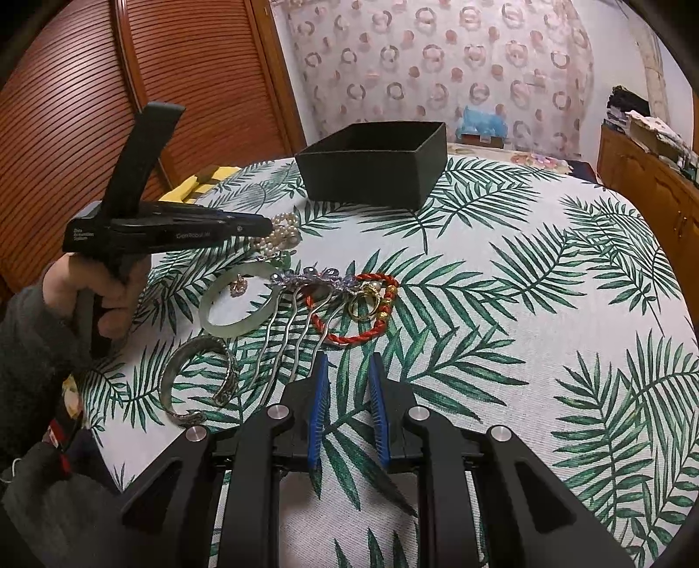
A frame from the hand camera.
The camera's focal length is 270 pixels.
In camera coordinates, the spot at (295, 311) has a depth of seventeen centimetres.
The real-world distance between the spot at (328, 275) and the spot at (340, 404) is approximately eight centimetres.
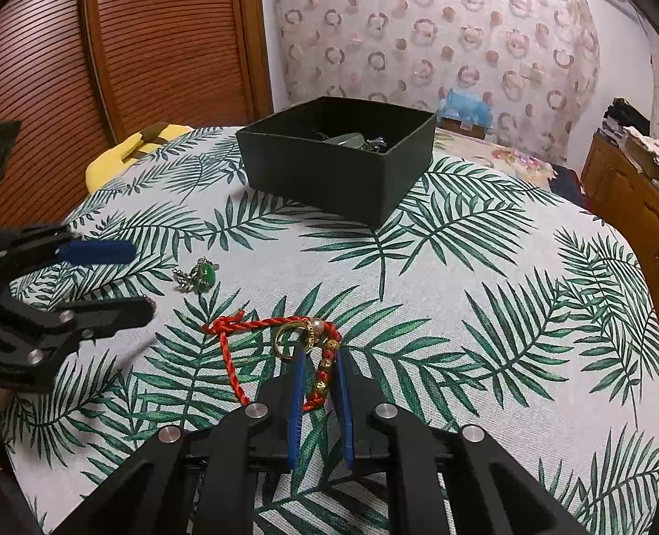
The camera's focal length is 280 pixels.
In camera coordinates, the spot at (396, 187) has a depth of nineteen centimetres.
The real-world distance between the spot at (396, 187) and the spot at (499, 223) is approximately nine centimetres.
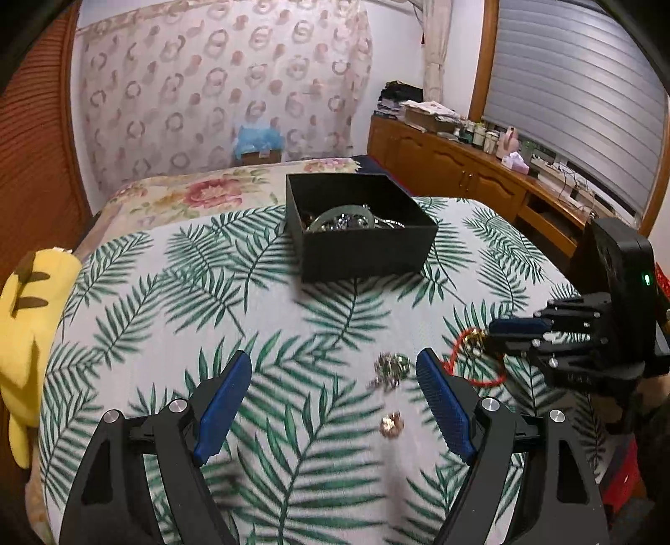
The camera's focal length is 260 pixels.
In camera coordinates, the spot at (126, 384) has a depth of fourteen centimetres.
The real-world distance between the spot at (501, 193) and the spot at (498, 425) is approximately one hundred forty-four centimetres.
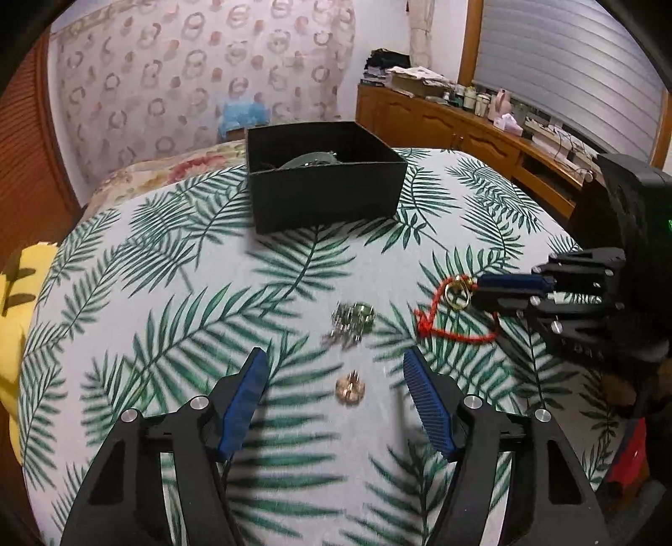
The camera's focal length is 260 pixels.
In camera coordinates, the spot at (367, 463) has a depth of ten centimetres.
The real-world distance between the spot at (489, 341) and the spot at (367, 463) is approximately eleven centimetres.
